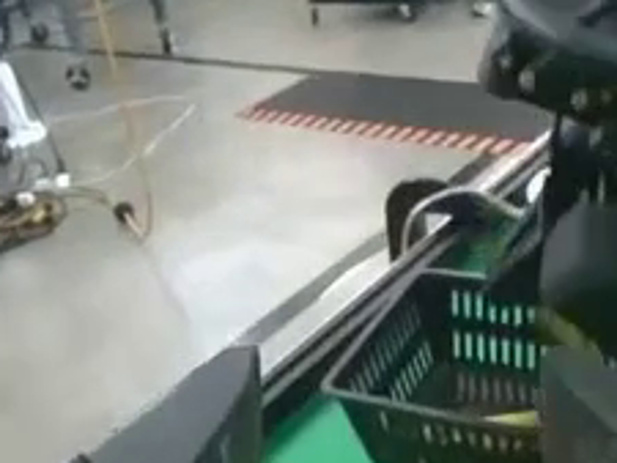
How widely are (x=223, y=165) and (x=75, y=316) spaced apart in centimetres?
95.9

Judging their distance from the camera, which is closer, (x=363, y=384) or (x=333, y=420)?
(x=363, y=384)

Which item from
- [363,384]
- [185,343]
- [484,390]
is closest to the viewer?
[363,384]

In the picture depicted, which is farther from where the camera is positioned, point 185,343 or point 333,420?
point 185,343

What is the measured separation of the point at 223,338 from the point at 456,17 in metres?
2.61

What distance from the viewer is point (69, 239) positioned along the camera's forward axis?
9.193ft

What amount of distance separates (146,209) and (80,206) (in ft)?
0.89

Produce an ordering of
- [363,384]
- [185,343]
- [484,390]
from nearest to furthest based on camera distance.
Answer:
[363,384], [484,390], [185,343]

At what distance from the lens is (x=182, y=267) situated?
2517mm

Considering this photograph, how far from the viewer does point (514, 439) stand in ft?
1.18

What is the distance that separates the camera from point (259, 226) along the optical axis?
266.0cm

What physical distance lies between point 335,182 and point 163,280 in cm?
67.4

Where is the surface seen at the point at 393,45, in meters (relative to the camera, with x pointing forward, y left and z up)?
(4.004, -0.384, 0.839)

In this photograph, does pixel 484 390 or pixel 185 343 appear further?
pixel 185 343

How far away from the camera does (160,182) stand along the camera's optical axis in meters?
3.09

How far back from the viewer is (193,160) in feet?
10.56

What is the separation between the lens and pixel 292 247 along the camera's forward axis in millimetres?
2496

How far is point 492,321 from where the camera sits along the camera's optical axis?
0.46 metres

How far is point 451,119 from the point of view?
312.5 centimetres

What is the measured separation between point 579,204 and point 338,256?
6.912 ft

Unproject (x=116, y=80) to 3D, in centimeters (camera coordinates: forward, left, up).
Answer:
(425.4, 91.3, 71.8)

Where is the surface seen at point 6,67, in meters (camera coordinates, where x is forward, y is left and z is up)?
(3.482, 1.176, 0.642)

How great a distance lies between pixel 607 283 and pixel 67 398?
1922mm
